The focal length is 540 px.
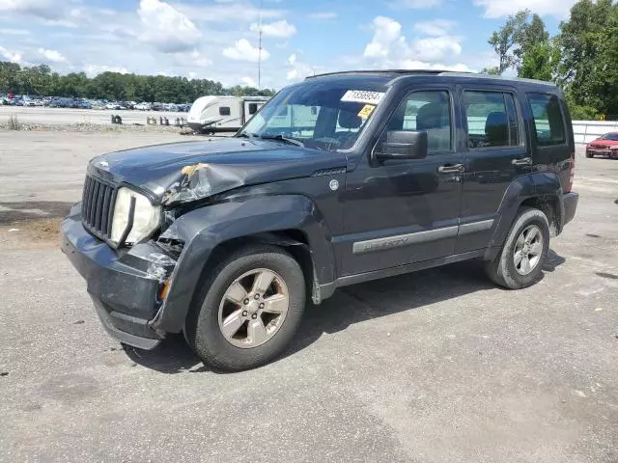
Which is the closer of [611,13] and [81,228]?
[81,228]

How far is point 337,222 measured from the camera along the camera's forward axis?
3.92 metres

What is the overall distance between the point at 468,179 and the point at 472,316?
3.99 ft

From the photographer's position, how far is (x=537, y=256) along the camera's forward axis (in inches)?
225

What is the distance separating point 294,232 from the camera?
12.3 ft

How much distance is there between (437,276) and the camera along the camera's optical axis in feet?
19.7

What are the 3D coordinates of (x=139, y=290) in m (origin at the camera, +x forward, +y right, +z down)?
(3.17, -0.99, 0.35)

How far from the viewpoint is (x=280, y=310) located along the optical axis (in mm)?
3725

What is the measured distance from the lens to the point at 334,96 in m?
4.49

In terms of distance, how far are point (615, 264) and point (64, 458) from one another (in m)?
6.50

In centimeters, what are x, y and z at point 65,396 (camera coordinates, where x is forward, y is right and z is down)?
(323, -146, 99)

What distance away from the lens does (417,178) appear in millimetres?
4332

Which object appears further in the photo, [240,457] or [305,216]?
[305,216]

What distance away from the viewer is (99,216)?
375cm

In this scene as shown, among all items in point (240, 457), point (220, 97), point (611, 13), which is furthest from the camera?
point (611, 13)

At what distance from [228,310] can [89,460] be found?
1.22 metres

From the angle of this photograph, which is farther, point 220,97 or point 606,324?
point 220,97

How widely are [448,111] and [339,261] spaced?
1708 mm

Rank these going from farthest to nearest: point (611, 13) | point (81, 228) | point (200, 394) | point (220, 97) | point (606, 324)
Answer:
point (611, 13) > point (220, 97) > point (606, 324) > point (81, 228) > point (200, 394)

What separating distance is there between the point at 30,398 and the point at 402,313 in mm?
2967

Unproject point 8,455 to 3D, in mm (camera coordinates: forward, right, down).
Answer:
(2680, -1492, 1114)

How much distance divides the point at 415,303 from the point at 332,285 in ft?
4.66

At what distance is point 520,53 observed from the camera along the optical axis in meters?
76.2
